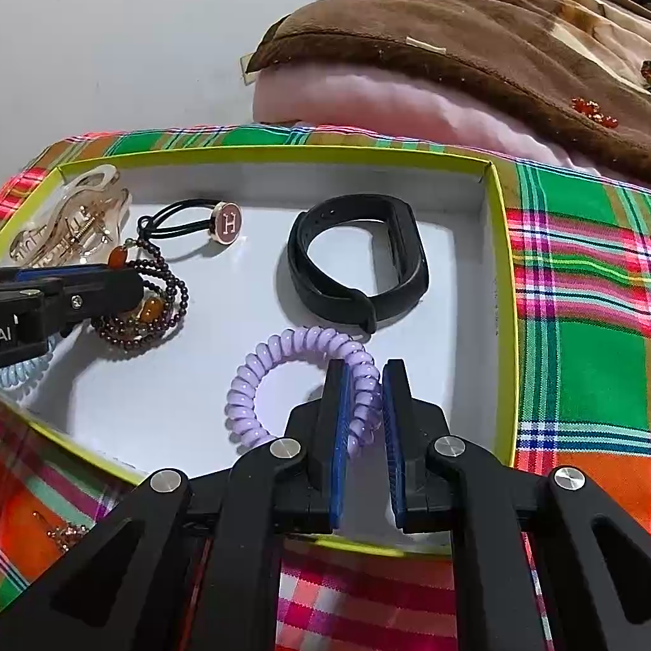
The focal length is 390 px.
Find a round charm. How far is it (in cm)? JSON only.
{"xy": [226, 217], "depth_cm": 17.2}
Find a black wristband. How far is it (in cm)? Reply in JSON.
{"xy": [334, 302], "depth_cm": 13.7}
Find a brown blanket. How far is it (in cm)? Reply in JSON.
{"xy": [524, 49], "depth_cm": 34.5}
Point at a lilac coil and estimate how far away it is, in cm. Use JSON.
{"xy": [303, 342], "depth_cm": 13.8}
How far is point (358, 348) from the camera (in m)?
0.132
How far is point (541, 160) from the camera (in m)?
0.284
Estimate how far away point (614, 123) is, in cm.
31.1
